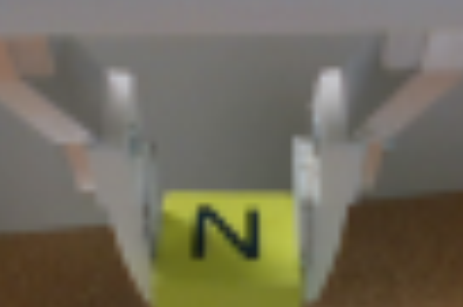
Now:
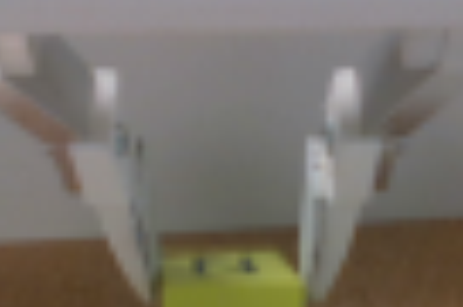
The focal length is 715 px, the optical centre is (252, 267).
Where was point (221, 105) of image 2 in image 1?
[264, 98]
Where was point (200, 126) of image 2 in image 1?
[246, 118]
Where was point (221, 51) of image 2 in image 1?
[262, 50]
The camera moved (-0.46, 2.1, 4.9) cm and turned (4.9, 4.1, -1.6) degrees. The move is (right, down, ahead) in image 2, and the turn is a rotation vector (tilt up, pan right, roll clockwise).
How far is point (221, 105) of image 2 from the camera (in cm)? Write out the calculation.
Same point in image 1: (264, 98)
Lens distortion: small
With the camera's turn undone = (264, 98) rotated by (-4.9, -4.1, 1.6) degrees = (217, 161)
Parallax in y = 161 - 105 = 56 px
Pixels from centre = 161 - 267 = -106 px
Depth = (focal length * move down - pixels from centre * move ahead) / parallax = (715 * 2.1 - (-106) * 4.9) / 56 = (1501.5 - (-519.4)) / 56 = 2020.9 / 56 = 36.1 cm
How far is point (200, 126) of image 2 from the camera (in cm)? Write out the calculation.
Same point in image 1: (246, 118)
Lens distortion: small
With the camera's turn undone = (246, 118) rotated by (-4.9, -4.1, 1.6) degrees = (198, 180)
Parallax in y = 180 - 126 = 54 px
Pixels from centre = 180 - 267 = -87 px
Depth = (focal length * move down - pixels from centre * move ahead) / parallax = (715 * 2.1 - (-87) * 4.9) / 54 = (1501.5 - (-426.3)) / 54 = 1927.8 / 54 = 35.7 cm
